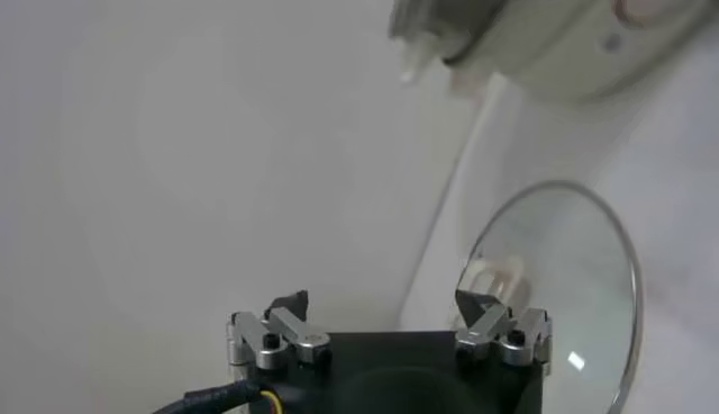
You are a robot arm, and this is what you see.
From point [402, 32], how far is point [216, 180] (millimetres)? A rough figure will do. 464
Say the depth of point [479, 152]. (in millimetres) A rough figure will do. 629
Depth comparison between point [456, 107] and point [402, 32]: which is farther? point [456, 107]
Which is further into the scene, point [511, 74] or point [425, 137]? point [425, 137]
